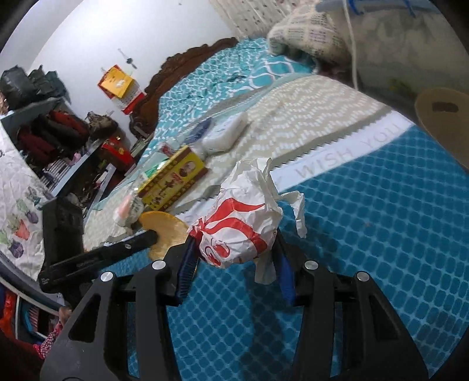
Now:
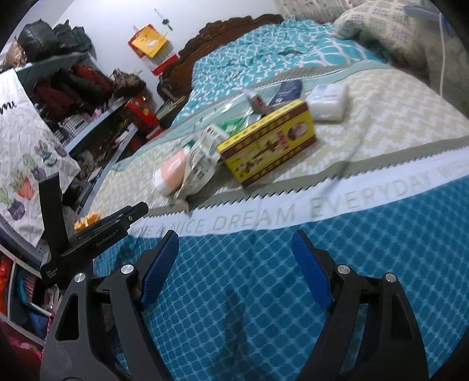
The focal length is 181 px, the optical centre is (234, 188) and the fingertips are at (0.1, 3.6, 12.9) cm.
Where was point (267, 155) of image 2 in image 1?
[168, 190]
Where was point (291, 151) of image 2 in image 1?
[187, 183]
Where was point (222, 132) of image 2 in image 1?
[146, 177]
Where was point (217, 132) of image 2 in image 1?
[144, 178]
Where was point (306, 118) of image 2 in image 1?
[192, 158]
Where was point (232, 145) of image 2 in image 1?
[143, 188]
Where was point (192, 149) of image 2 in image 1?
[133, 191]
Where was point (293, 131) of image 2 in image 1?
[184, 170]
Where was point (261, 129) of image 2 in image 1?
[159, 174]
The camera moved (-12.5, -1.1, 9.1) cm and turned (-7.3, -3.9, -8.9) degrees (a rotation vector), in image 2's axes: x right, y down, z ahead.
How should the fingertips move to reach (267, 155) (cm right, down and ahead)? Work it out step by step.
Same point in image 1: (168, 190)
Lens distortion: small
Corrected for the turn = (168, 190) rotated by (7.3, 3.9, 8.9) degrees = (183, 158)
Disparity in x = 183 - 267 = -84 px
Pixels from centre = 183 - 234 = -51 px
Depth = (focal length * move right - pixels from centre * move ahead) / disparity = (181 * (-12.5) - (-51) * 9.1) / (-84) = (-2262.5 - (-464.1)) / (-84) = -1798.4 / (-84) = 21.4 cm
Right of the camera = (x - centre x) * depth / focal length = (267 - 234) * 21.4 / 181 = 3.9 cm
Down from the camera = (y - centre y) * depth / focal length = (155 - 188) * 21.4 / 181 = -3.9 cm
Offset = (right, down, depth) - fingertips = (3.9, -3.9, 21.4) - (0.1, 3.6, 12.9) = (3.8, -7.5, 8.5) cm
If I closed now, would that point be between the fingertips? no
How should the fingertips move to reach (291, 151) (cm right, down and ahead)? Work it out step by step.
Same point in image 1: (187, 183)
Lens distortion: small
Corrected for the turn = (187, 183) rotated by (7.3, 3.9, 8.9) degrees = (202, 154)
Disparity in x = 202 - 291 = -89 px
Pixels from centre = 202 - 234 = -32 px
Depth = (focal length * move right - pixels from centre * move ahead) / disparity = (181 * (-12.5) - (-32) * 9.1) / (-89) = (-2262.5 - (-291.2)) / (-89) = -1971.3 / (-89) = 22.1 cm
Right of the camera: about 7.4 cm
Down from the camera: about -4.8 cm
Offset = (right, down, depth) - fingertips = (7.4, -4.8, 22.1) - (0.1, 3.6, 12.9) = (7.3, -8.4, 9.2) cm
If I closed now, would that point be between the fingertips? no
